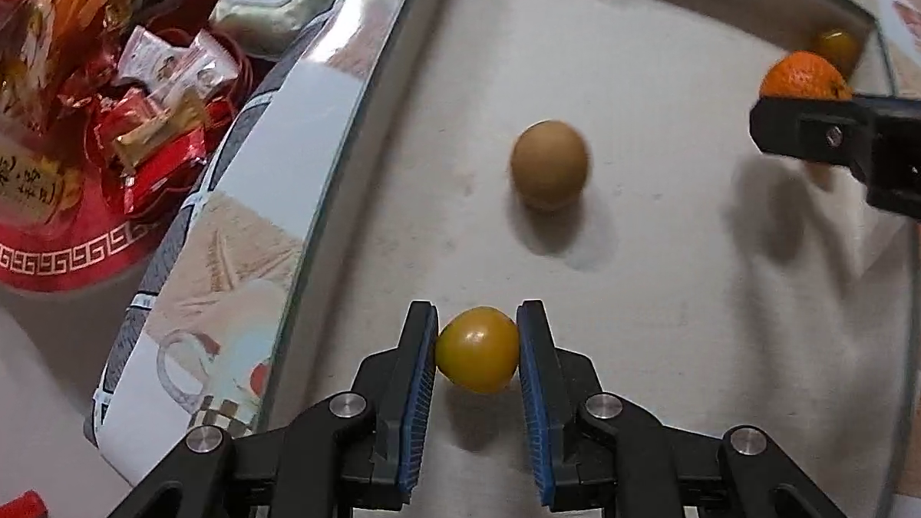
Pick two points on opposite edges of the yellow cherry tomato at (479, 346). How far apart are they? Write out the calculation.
Real size ≈ 2.1 cm
Edges: (462, 386), (496, 309)
Size in pixels = sqrt((496 - 462)^2 + (386 - 309)^2) = 84 px
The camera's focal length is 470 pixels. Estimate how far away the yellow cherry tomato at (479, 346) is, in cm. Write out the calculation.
Depth = focal length * real size / size in pixels = 470 * 2.1 / 84 = 11.8 cm
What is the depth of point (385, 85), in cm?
14.6
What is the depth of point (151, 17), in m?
0.335
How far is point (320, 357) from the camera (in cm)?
13.6
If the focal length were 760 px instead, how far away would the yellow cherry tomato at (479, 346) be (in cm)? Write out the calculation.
Depth = focal length * real size / size in pixels = 760 * 2.1 / 84 = 19.0 cm
